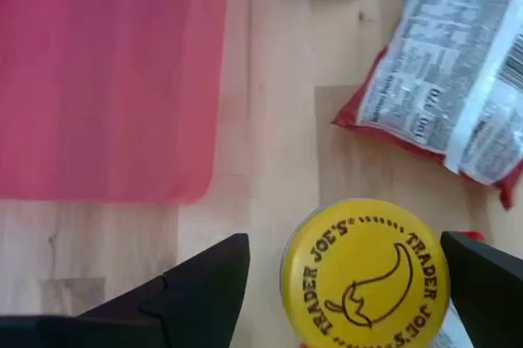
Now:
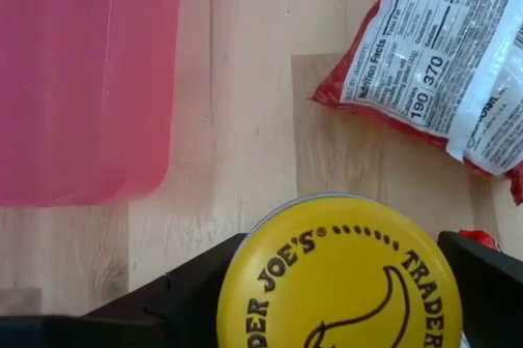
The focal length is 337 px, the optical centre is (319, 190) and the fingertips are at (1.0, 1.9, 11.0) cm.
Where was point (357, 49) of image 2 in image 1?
[370, 82]
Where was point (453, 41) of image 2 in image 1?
[447, 77]
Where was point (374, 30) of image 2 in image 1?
[383, 68]
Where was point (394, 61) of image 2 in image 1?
[400, 92]
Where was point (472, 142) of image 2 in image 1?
[466, 158]
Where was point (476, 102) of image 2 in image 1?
[468, 125]
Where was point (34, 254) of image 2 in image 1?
[100, 248]
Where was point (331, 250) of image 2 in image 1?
[358, 233]
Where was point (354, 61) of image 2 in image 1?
[368, 92]
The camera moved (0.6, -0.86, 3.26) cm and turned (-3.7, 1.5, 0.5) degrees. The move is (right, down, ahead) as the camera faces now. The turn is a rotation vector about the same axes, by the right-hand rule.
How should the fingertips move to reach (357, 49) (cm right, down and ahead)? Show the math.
In image 1: (370, 82)
Lens distortion: small
Corrected for the turn = (370, 82) rotated by (3.7, -1.5, -0.5) degrees = (361, 57)
Parallax in y = 57 - 49 = 8 px, too small to triangulate
Estimated depth ≈ 15.2 cm
Right of the camera = (x - centre x) * depth / focal length = (357 - 319) * 15.2 / 337 = 1.7 cm
Down from the camera = (y - centre y) * depth / focal length = (49 - 190) * 15.2 / 337 = -6.4 cm
Offset = (right, down, depth) - fingertips = (1.7, -6.4, 15.2) - (1.0, 1.9, 11.0) = (0.7, -8.3, 4.2) cm
Between the fingers? no
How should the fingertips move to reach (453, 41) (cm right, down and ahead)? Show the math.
In image 1: (447, 77)
Lens distortion: small
Corrected for the turn = (447, 77) rotated by (3.7, -1.5, -0.5) degrees = (439, 52)
Parallax in x = 439 - 453 = -14 px
Pixels from centre = 439 - 319 = 120 px
Depth = (focal length * move right - pixels from centre * move ahead) / parallax = (337 * 0.6 - 120 * 3.26) / (-14) = (202.2 - 391.2) / (-14) = -189 / (-14) = 13.5 cm
Right of the camera = (x - centre x) * depth / focal length = (453 - 319) * 13.5 / 337 = 5.4 cm
Down from the camera = (y - centre y) * depth / focal length = (41 - 190) * 13.5 / 337 = -6.0 cm
Offset = (right, down, depth) - fingertips = (5.4, -6.0, 13.5) - (1.0, 1.9, 11.0) = (4.4, -7.9, 2.5) cm
Between the fingers? no
